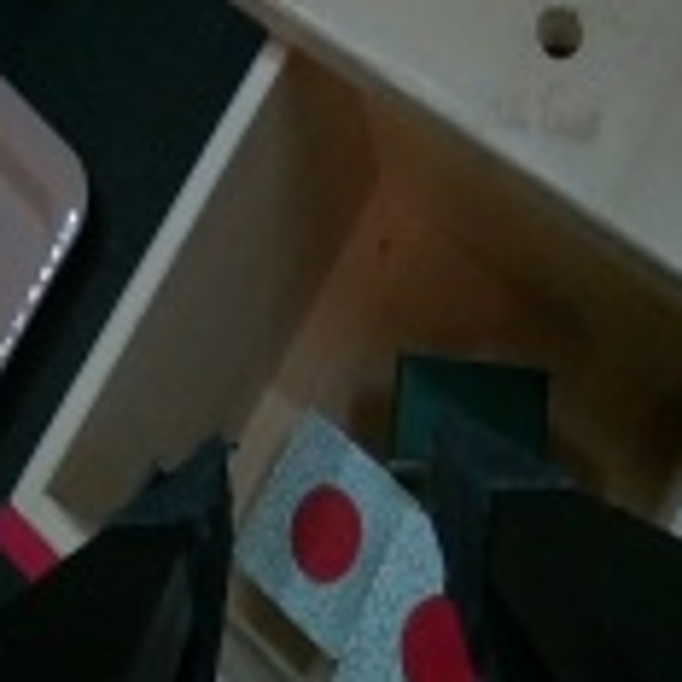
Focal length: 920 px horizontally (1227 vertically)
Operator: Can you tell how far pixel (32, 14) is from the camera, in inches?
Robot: 12.6 in
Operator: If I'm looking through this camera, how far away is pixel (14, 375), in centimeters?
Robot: 28.0 cm
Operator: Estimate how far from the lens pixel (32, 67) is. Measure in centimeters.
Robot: 31.4 cm
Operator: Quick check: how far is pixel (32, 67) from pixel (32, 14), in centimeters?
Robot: 1.7 cm
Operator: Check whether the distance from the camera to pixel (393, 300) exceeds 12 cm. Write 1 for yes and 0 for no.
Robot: 1
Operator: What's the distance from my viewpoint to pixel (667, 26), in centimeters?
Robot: 16.2 cm
